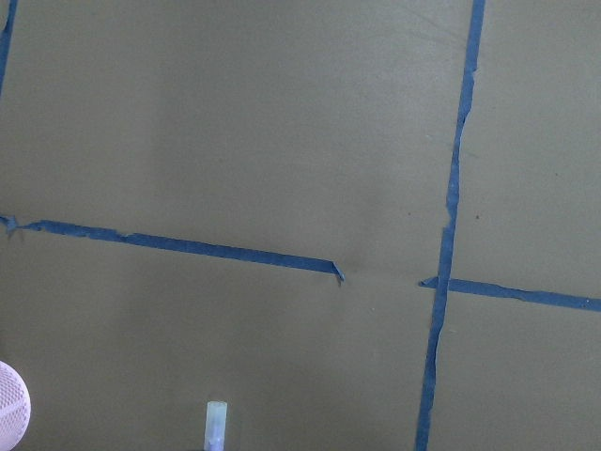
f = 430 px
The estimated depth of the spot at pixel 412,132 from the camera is 36.0cm.
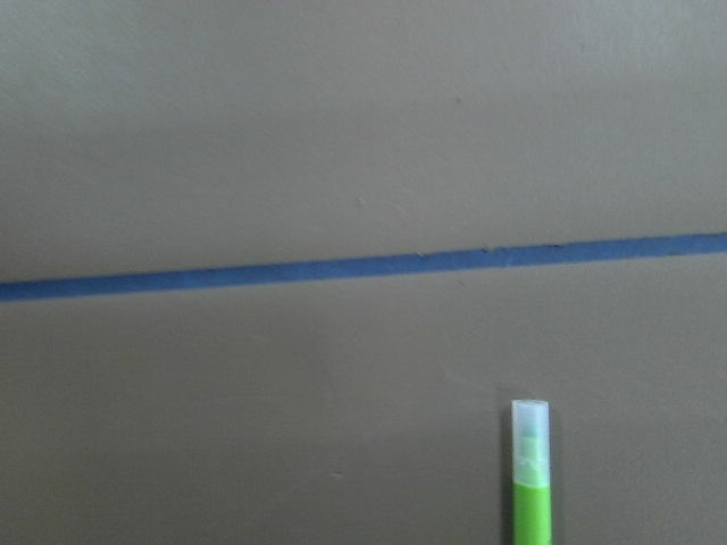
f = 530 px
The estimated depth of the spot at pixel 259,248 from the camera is 25.9cm.
